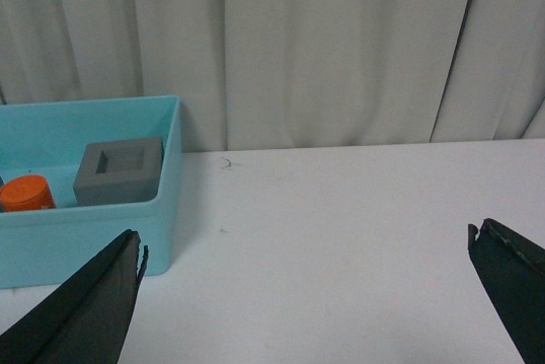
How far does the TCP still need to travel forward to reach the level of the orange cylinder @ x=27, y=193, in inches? approximately 9.8 inches
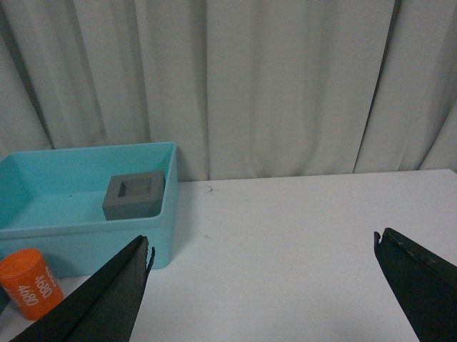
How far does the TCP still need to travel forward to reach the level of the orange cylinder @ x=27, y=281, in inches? approximately 5.5 inches
